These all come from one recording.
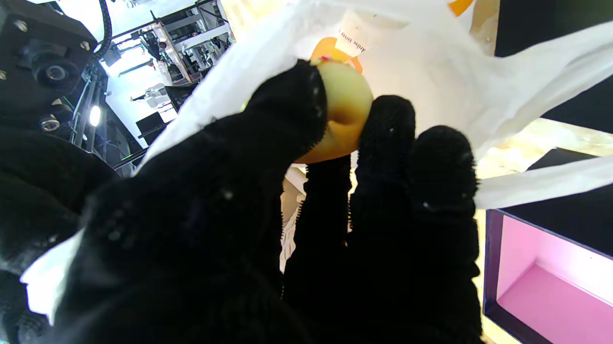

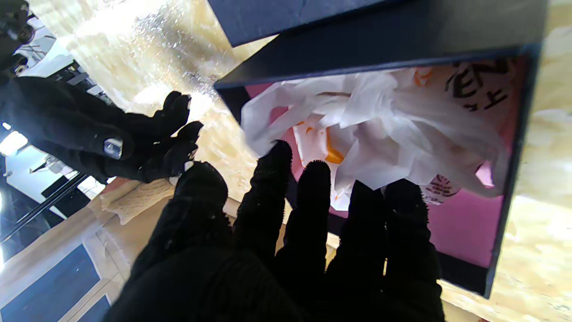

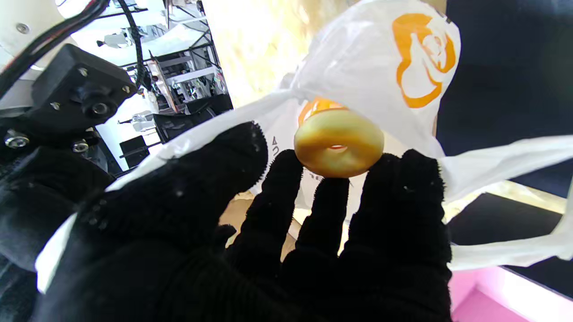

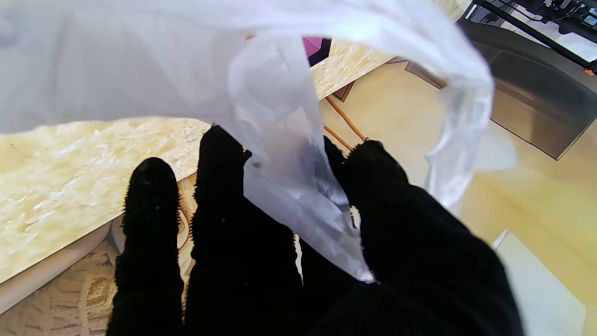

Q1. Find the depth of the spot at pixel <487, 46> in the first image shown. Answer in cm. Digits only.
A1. 19.4

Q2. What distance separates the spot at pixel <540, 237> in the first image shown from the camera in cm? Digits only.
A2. 23.1

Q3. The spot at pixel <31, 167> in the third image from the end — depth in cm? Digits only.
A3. 354.9

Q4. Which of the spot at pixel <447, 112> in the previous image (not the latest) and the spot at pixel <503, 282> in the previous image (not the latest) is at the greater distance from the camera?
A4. spot at pixel <503, 282> in the previous image (not the latest)

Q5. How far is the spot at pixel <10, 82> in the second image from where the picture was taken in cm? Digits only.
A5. 19.5

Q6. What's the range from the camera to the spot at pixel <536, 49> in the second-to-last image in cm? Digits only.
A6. 13.8

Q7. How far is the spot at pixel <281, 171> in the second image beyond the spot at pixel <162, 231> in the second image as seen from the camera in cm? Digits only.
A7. 6.8

